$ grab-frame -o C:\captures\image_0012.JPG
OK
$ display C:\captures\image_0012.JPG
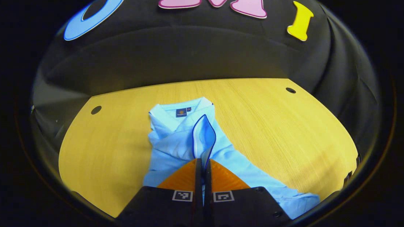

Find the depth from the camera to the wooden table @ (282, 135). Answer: 228 mm
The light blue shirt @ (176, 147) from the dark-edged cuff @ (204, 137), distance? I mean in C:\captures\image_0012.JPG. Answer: 56 mm
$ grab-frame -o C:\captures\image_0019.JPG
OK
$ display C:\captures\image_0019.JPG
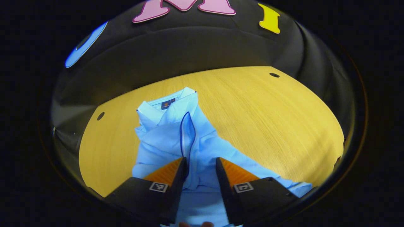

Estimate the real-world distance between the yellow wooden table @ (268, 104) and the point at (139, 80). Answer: 460 mm
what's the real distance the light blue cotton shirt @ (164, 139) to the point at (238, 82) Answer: 295 mm
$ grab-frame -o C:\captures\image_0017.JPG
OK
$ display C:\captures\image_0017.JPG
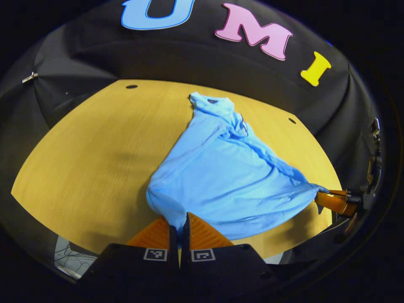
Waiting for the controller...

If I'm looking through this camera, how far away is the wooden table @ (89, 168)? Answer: 177 mm
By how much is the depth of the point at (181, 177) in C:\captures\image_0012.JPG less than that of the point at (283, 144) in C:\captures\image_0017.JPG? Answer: 299 mm
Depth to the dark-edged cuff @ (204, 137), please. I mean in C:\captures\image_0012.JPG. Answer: 221 mm
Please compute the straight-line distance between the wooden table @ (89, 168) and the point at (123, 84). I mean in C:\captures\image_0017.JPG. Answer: 524 mm
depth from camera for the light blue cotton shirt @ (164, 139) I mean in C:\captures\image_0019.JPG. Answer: 164 mm
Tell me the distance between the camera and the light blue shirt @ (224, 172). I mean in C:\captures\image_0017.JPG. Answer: 236 mm
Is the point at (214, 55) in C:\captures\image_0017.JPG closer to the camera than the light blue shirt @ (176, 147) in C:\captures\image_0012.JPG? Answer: no
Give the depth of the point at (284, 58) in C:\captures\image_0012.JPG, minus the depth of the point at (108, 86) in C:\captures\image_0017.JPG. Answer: -65 mm
